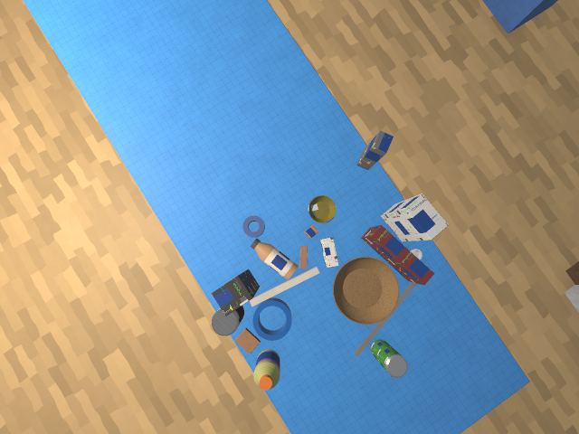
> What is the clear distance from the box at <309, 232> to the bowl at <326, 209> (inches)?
about 0.6 inches
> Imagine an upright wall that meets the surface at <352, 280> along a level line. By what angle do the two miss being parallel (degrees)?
about 90°
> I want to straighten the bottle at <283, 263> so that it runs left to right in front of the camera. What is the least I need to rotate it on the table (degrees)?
about 37°
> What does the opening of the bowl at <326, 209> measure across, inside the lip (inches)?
about 3.0 inches
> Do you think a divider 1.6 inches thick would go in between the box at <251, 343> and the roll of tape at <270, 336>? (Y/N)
N
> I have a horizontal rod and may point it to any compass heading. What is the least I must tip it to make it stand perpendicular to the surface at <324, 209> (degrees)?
about 88°
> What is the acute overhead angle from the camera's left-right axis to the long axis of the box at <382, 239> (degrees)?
about 43°
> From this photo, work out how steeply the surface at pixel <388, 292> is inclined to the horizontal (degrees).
about 41°
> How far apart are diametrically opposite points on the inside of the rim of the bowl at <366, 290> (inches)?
about 7.0 inches
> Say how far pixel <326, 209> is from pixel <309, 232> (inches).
about 4.0 inches
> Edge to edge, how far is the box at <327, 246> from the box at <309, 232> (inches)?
about 0.9 inches
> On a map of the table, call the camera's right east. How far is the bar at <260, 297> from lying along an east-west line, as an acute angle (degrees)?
about 26°
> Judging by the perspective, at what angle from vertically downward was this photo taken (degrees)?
about 6°
